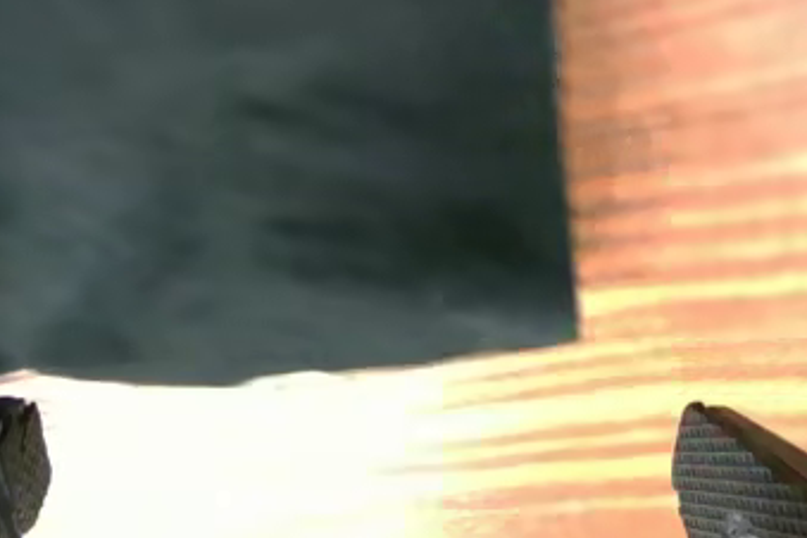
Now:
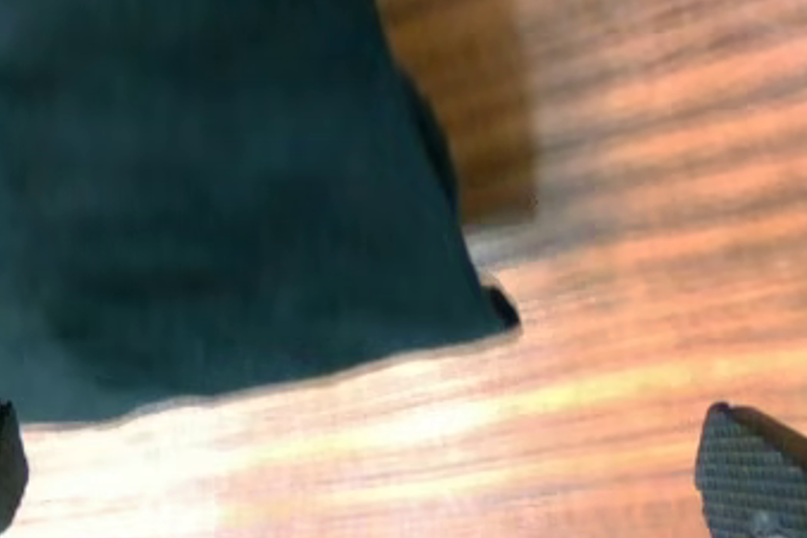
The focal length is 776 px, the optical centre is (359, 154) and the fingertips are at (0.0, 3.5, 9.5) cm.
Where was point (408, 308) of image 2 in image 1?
[520, 310]
